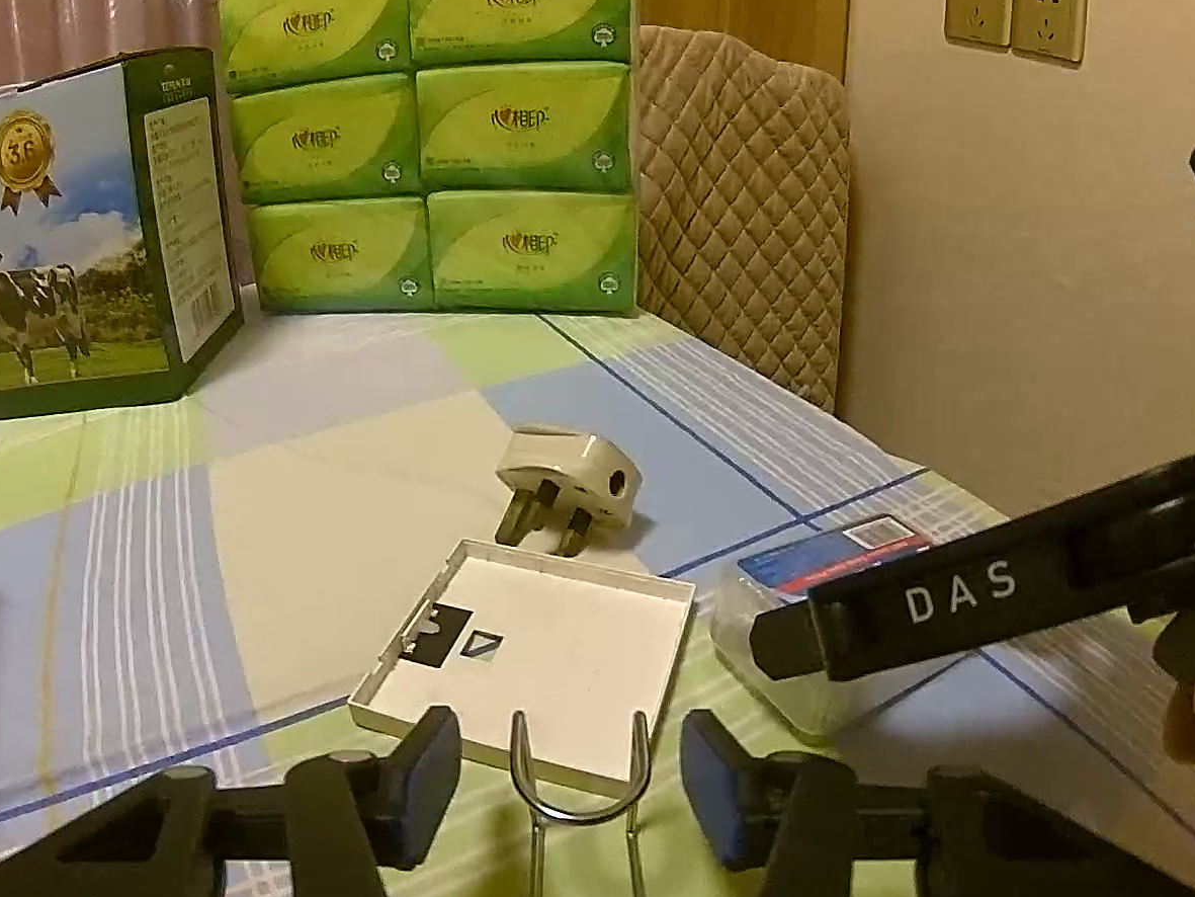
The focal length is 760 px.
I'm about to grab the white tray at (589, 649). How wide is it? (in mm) 87 mm
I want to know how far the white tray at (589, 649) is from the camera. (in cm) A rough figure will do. 24 cm
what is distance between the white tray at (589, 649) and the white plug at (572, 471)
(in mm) 60 mm
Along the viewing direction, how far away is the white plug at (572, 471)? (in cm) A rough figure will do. 26 cm
